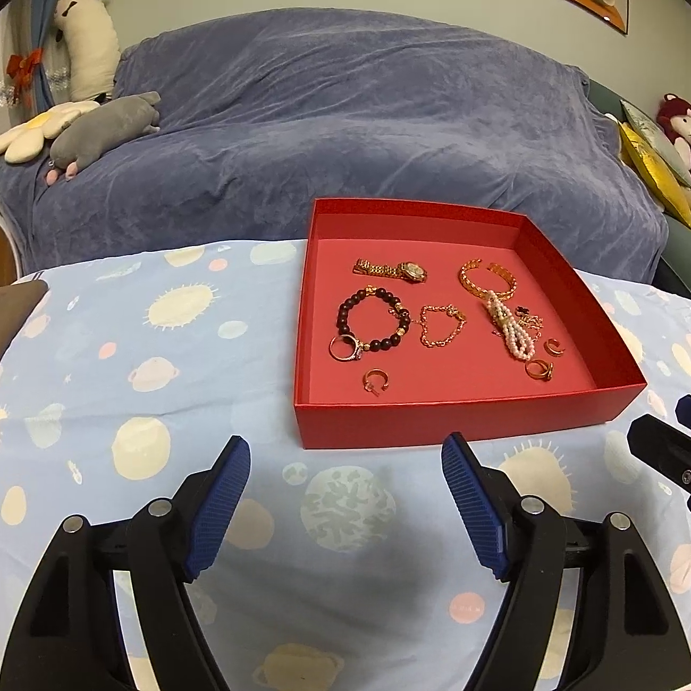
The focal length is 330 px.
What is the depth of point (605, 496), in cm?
16.4
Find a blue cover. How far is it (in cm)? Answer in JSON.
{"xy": [335, 133], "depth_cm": 66.1}
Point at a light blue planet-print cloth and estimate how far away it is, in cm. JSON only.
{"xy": [160, 404], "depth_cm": 19.9}
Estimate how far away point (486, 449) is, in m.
0.190
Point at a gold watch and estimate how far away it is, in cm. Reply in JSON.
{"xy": [391, 269], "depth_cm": 30.1}
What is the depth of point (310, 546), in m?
0.152
